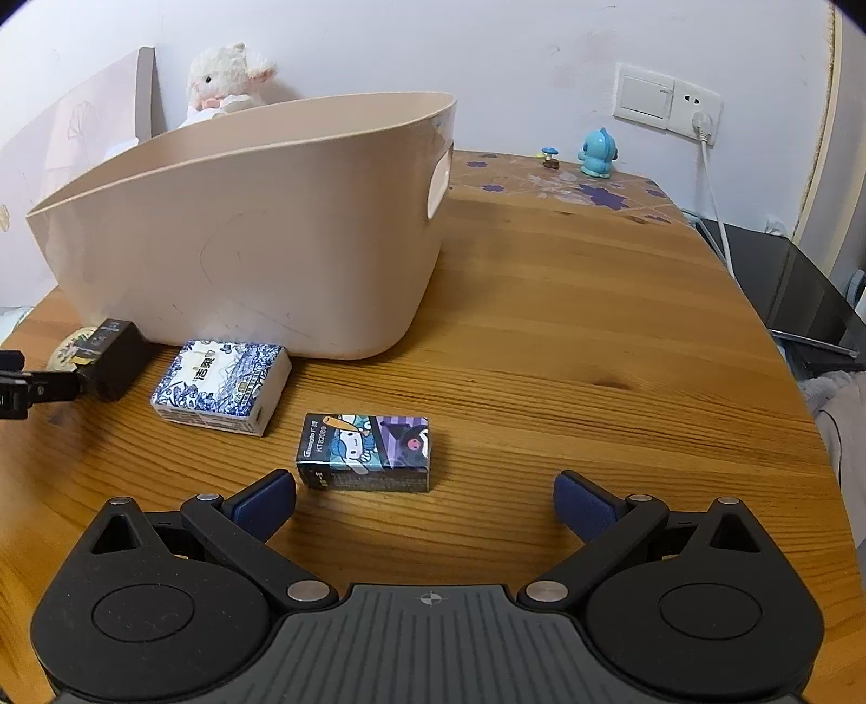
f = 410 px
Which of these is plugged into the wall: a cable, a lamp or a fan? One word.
Cable
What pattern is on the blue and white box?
It has an ornate blue pattern on a white background.
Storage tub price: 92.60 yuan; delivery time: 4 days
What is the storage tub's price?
The storage tub's price is 92.60 yuan.
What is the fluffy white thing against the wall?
A plush toy
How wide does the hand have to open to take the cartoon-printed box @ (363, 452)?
3 cm, roughly.
